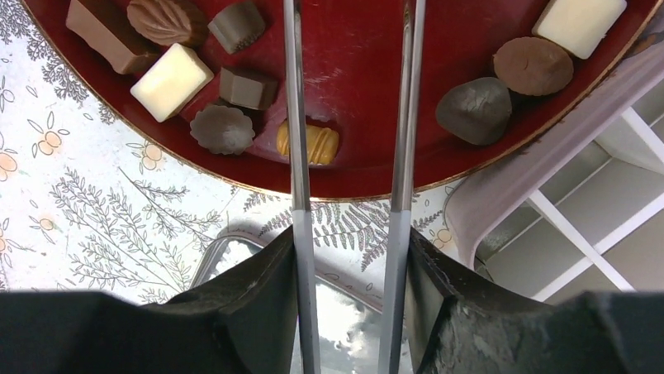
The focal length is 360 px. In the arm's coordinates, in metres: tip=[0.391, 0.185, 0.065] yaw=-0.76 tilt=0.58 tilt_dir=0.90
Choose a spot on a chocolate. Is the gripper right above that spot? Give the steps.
Chocolate: pixel (96, 20)
Going straight down, the gripper lands at: (356, 205)
Error right in the picture ~ -0.119 m
Error up in the picture ~ 0.088 m
Picture right, in the arm's axes = (cos(yaw), sin(yaw)) = (cos(-0.76), sin(-0.76)) = (0.725, -0.689)
Picture up, in the arm's axes = (-sin(yaw), cos(yaw)) = (0.689, 0.725)
Move = error right * picture right + error up * picture up = -0.119 * (0.725, -0.689) + 0.088 * (0.689, 0.725) = (-0.026, 0.146) m
Goal = tip + move = (0.391, 0.185) + (-0.026, 0.146) = (0.365, 0.331) m
Length of the move = sqrt((-0.026)**2 + 0.146**2) = 0.148 m
Lined up (within 0.02 m)? 0.148 >= 0.02, so no
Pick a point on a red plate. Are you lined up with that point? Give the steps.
Red plate: pixel (480, 16)
Going straight down, the gripper lands at: (356, 205)
Error right in the picture ~ 0.058 m
Error up in the picture ~ 0.090 m
Picture right, in the arm's axes = (cos(yaw), sin(yaw)) = (cos(-0.76), sin(-0.76)) = (0.725, -0.689)
Picture up, in the arm's axes = (-sin(yaw), cos(yaw)) = (0.689, 0.725)
Move = error right * picture right + error up * picture up = 0.058 * (0.725, -0.689) + 0.090 * (0.689, 0.725) = (0.104, 0.025) m
Goal = tip + move = (0.391, 0.185) + (0.104, 0.025) = (0.495, 0.210) m
Length of the move = sqrt(0.104**2 + 0.025**2) = 0.107 m
Lined up (within 0.02 m)? 0.107 >= 0.02, so no
